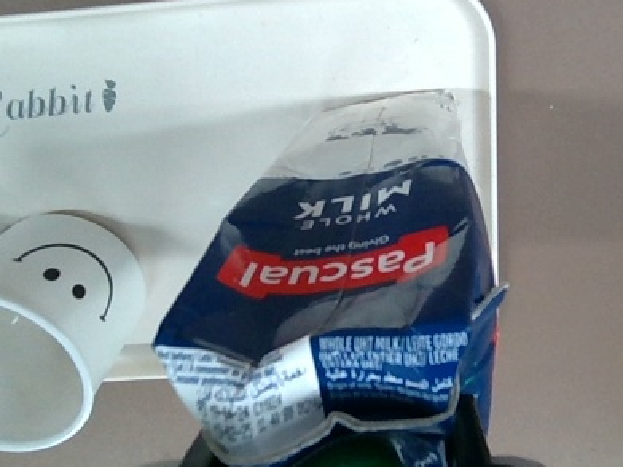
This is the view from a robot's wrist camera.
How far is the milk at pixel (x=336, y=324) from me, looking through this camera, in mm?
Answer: 126
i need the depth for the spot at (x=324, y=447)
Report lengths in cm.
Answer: 13.4
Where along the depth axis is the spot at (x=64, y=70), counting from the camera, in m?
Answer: 0.317
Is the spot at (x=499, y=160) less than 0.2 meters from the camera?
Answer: No
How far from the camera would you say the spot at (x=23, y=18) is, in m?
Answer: 0.306
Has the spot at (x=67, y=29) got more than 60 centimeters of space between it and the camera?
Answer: No
